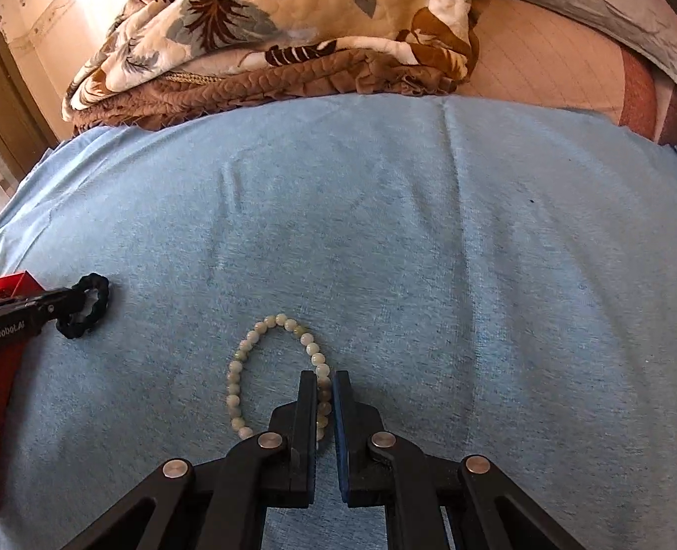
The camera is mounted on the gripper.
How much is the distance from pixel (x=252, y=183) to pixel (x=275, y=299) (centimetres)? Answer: approximately 11.1 cm
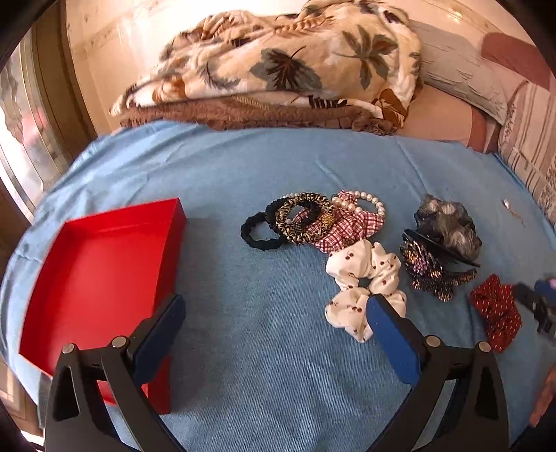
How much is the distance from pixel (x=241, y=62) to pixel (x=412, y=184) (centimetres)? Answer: approximately 40.8 cm
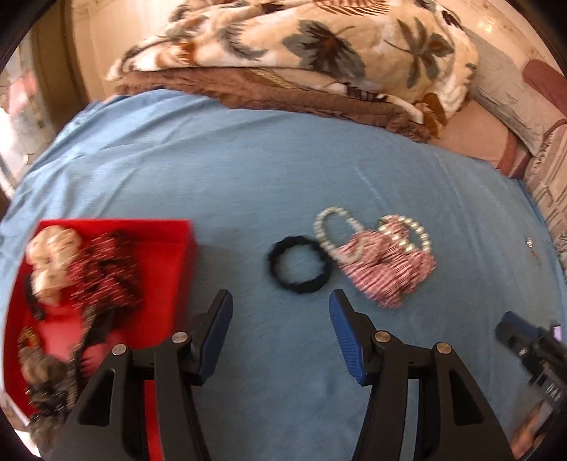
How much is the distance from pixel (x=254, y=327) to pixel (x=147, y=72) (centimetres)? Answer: approximately 60.7 cm
